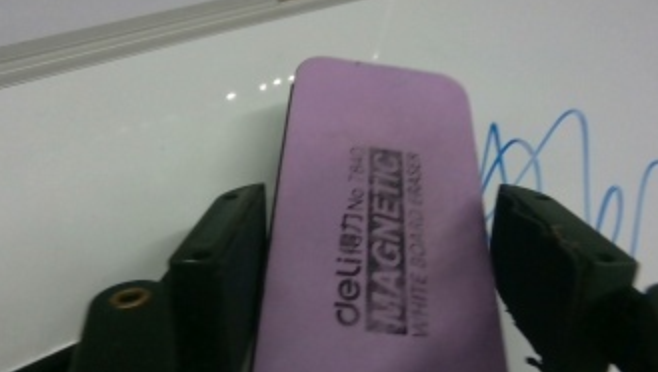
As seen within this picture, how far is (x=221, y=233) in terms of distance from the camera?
7.5cm

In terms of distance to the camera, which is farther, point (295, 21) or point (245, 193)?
point (295, 21)

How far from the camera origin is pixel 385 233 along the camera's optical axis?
87mm

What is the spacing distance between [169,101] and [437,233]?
0.103 meters

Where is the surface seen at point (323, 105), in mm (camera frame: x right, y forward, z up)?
(-1, 104, 19)

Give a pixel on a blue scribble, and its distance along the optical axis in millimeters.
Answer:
(565, 151), 160 millimeters

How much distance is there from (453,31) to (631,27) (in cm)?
10.0

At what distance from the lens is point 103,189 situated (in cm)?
12.6

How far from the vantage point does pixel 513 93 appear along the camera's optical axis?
17.4 cm

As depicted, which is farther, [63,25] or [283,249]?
[63,25]

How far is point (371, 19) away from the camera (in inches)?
7.33

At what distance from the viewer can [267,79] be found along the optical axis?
0.521 feet

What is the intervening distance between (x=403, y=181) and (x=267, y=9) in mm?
118

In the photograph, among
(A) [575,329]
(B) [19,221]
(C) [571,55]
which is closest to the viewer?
(A) [575,329]

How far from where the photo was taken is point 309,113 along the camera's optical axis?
0.102m

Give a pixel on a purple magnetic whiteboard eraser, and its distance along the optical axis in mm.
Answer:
(377, 263), 84 mm

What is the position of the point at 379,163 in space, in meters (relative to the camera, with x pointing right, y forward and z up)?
(0.011, 0.096, 0.005)

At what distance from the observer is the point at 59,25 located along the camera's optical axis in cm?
16.9

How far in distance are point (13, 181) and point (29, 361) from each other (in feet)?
0.172
